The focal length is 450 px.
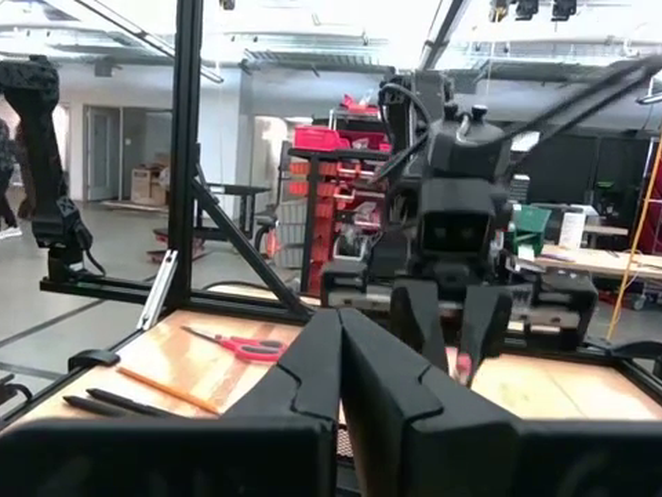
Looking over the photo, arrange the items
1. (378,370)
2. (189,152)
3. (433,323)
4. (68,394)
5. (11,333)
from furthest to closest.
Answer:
(11,333), (189,152), (68,394), (433,323), (378,370)

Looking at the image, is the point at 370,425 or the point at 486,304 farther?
the point at 486,304

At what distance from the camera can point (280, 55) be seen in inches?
179.82

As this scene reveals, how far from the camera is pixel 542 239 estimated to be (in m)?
2.35

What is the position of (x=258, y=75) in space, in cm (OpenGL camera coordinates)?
(-77.1, 182.6, -466.0)

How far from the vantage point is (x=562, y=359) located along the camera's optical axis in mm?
726

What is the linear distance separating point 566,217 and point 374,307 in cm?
261.0

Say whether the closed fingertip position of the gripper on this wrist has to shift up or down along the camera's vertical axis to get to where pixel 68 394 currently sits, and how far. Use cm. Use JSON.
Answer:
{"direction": "down", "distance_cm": 14.2}

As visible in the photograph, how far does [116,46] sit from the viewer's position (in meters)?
4.38

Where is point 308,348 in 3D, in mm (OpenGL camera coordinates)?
(-4, -18, -81)

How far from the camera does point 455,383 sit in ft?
0.23

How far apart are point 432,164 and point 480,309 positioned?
0.383ft

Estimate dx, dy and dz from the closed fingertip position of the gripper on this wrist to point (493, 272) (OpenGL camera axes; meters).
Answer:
(0.115, 0.002, -0.222)

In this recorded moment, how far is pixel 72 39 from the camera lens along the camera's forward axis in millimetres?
4289

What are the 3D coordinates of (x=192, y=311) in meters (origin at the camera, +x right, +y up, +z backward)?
(-0.243, -0.110, -0.763)

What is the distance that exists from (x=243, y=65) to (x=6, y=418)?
184.11 inches

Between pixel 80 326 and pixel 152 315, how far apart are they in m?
2.26

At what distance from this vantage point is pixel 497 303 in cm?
29.8

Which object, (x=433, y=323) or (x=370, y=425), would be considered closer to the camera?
(x=370, y=425)

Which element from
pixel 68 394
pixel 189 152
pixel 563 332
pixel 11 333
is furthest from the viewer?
pixel 11 333

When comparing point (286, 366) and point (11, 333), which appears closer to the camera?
point (286, 366)

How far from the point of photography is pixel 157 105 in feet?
14.85

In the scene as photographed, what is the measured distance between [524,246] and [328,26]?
10.084 ft

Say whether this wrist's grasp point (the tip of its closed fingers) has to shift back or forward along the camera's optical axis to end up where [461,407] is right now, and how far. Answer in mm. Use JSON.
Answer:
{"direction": "back", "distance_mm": 49}

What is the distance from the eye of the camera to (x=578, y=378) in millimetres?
666

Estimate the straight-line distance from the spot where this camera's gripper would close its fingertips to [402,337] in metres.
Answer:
0.21

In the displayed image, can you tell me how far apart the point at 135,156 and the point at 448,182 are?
15.856 feet
